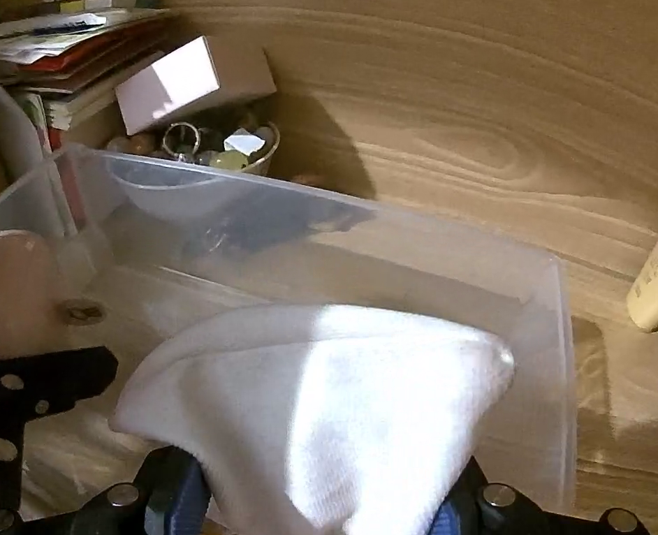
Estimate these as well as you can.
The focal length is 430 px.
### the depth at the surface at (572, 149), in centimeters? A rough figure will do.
The depth is 23 cm.

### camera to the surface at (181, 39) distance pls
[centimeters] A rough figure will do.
About 26 cm.

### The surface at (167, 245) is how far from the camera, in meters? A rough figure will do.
Approximately 0.24 m.

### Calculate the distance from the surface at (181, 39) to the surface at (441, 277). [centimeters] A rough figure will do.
The distance is about 24 cm.

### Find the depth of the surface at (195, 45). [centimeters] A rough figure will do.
Looks like 20 cm.

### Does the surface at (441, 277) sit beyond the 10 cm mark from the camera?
yes

